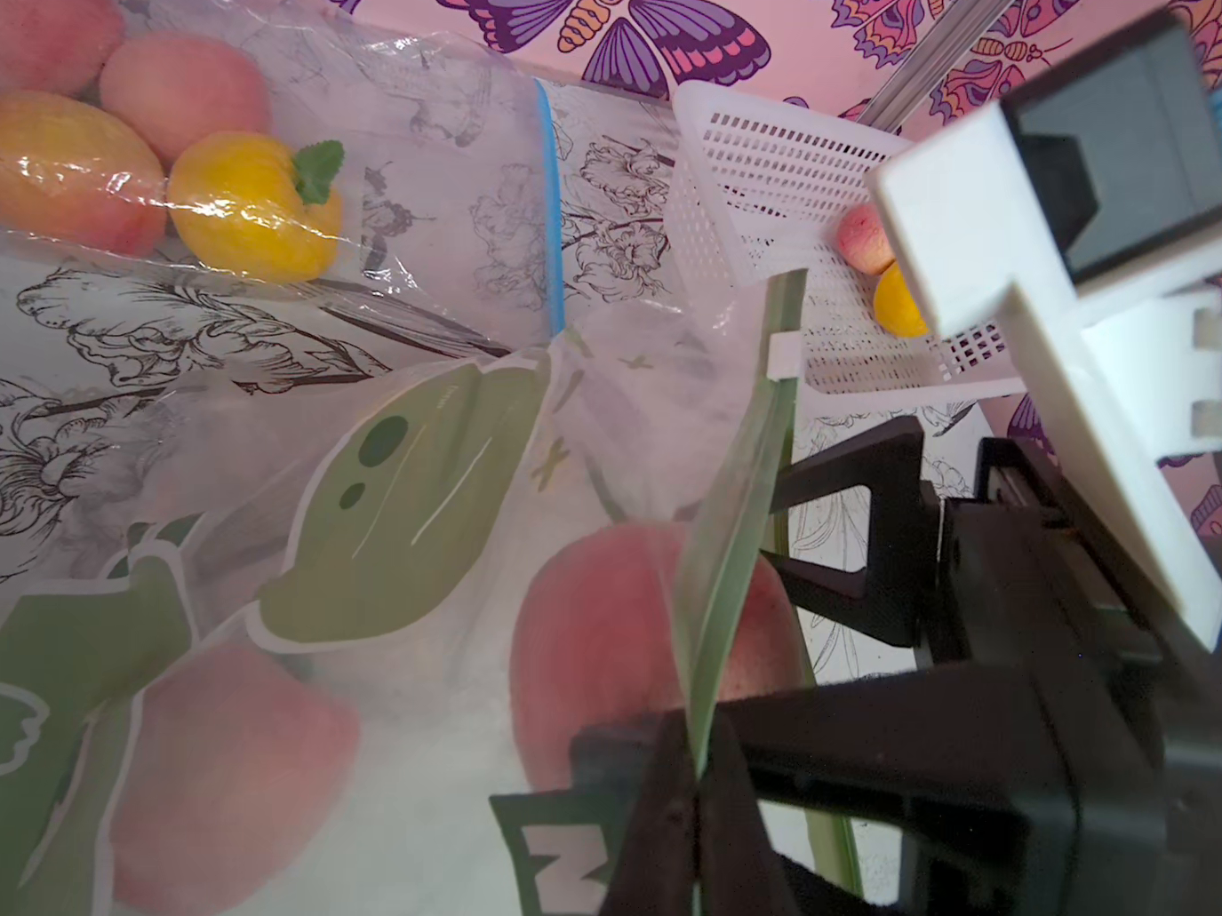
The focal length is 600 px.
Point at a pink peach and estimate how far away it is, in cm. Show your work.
Position in the image: (185, 89)
Opposite edges: (162, 31), (197, 140)
Size in pixels = √((197 - 162)² + (140 - 31)²) = 114 px
True size ≈ 5.8 cm
Distance from the camera = focal length · true size / size in pixels = 600 · 5.8 / 114 = 30.5 cm
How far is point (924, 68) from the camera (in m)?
0.710
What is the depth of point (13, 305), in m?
0.274
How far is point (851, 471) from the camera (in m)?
0.173
